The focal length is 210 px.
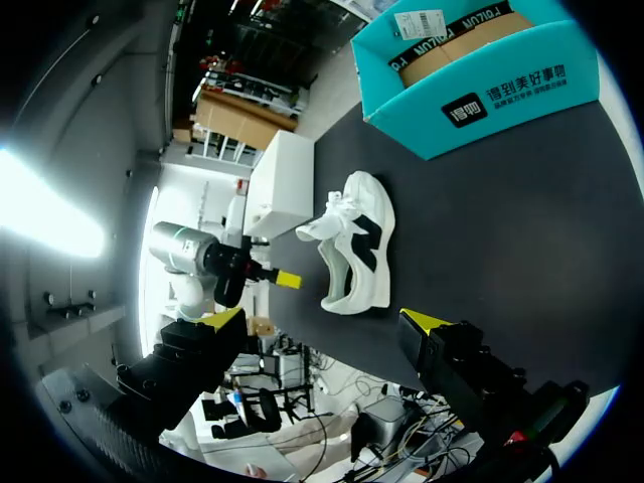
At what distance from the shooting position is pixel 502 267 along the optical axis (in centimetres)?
21.1

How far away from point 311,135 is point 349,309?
277.0cm

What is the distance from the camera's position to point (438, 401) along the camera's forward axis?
677 mm

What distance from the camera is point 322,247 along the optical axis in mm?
406

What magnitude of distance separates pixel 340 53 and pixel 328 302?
348.7 centimetres

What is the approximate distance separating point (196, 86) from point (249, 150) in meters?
2.23

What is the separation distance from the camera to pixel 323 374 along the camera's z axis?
1.71 m

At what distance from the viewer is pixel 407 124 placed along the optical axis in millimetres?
254

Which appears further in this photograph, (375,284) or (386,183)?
(386,183)

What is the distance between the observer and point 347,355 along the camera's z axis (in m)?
0.45

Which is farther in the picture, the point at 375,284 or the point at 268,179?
the point at 268,179

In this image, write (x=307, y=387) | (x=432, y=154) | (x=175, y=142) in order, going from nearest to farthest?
(x=432, y=154), (x=307, y=387), (x=175, y=142)

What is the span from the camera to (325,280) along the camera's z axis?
56.9cm

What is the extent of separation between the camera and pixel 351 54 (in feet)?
6.78

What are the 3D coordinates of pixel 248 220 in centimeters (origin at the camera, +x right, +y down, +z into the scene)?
(-33.7, -7.1, 92.3)

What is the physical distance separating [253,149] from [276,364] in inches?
188.23

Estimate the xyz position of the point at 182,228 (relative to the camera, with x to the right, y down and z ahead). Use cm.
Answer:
(-30.3, -1.7, 39.1)

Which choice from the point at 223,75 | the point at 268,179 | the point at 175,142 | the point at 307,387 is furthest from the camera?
the point at 175,142

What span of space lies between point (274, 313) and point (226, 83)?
3.35m

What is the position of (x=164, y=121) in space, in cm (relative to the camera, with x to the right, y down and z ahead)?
(-355.4, -259.5, 327.9)

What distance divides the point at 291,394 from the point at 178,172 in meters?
5.03

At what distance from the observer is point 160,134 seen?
3.40 meters

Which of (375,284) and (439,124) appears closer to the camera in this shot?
(439,124)
